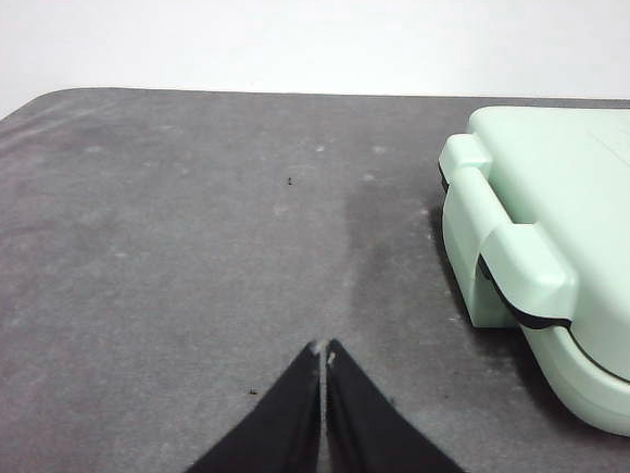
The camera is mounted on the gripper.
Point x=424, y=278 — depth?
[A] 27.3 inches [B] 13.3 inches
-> [B] 13.3 inches
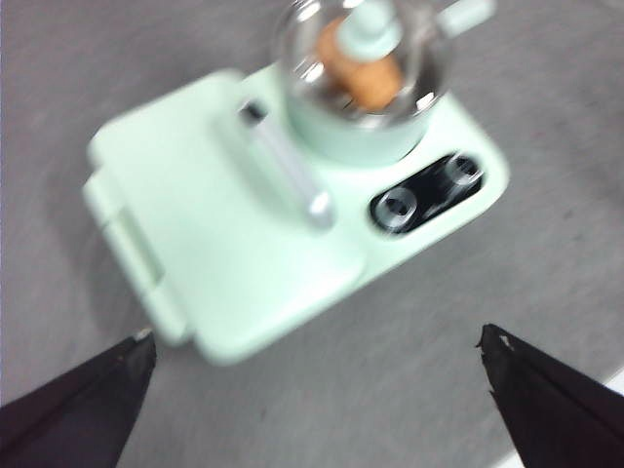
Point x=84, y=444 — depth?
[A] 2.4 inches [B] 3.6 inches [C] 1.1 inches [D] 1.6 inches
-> [B] 3.6 inches
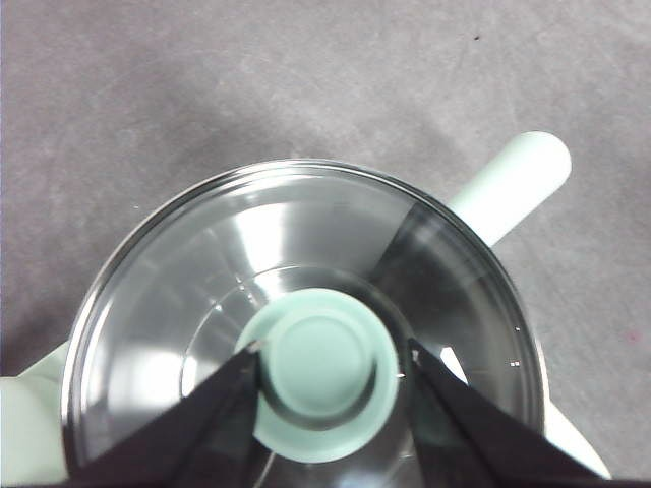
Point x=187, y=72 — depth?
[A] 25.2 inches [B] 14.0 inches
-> [B] 14.0 inches
